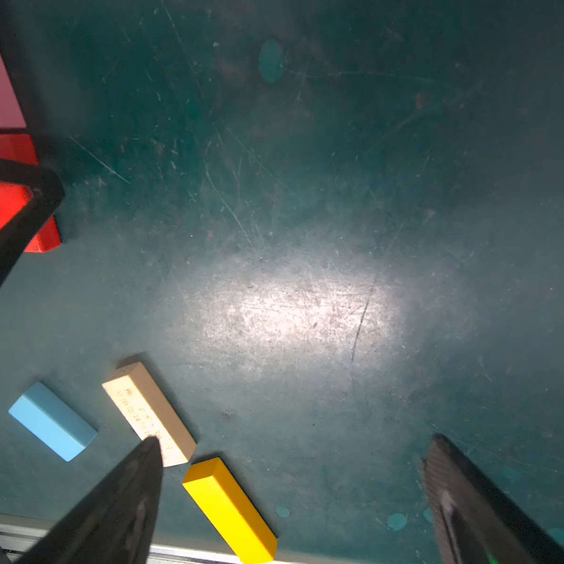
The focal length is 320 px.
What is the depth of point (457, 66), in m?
0.130
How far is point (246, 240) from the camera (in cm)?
17.3
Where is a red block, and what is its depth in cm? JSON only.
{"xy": [5, 198], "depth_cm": 16.0}
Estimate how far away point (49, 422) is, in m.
0.239
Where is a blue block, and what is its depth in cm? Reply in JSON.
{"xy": [40, 410], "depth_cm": 23.6}
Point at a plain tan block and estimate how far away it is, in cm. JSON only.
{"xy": [134, 390], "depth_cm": 21.1}
